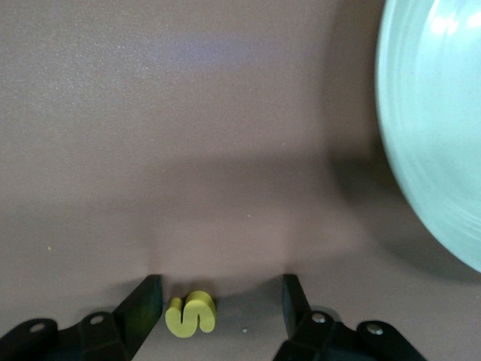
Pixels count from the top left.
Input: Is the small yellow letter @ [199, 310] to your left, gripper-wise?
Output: Yes.
